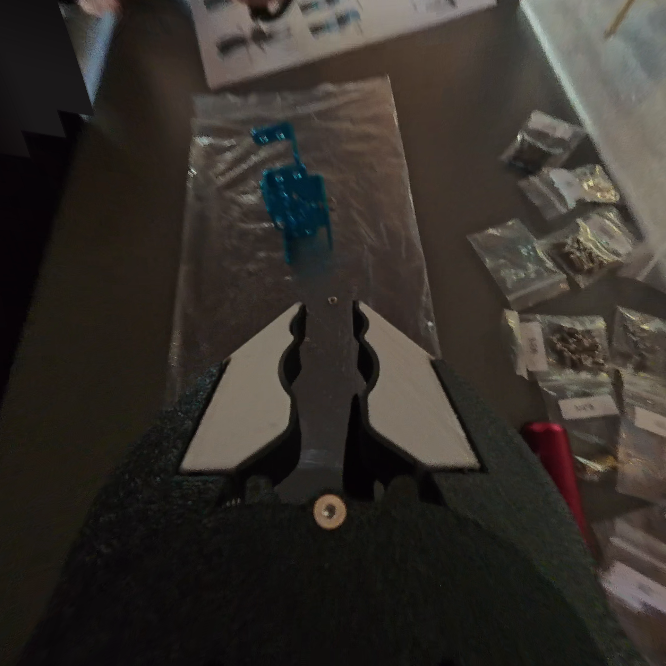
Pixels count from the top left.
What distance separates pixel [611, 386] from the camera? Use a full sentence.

The depth at pixel [611, 386] is 156mm.

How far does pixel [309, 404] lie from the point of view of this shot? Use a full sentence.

The distance from the camera to pixel [309, 404] is 169mm.

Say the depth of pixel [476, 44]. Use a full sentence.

The range from the camera to pixel [476, 44] is 253mm.

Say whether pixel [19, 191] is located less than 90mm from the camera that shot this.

no

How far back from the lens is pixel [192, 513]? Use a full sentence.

The distance from the camera to pixel [192, 513] comes out to 54mm.

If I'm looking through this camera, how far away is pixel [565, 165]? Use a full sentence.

The distance from the camera to pixel [565, 165] comes out to 204mm.

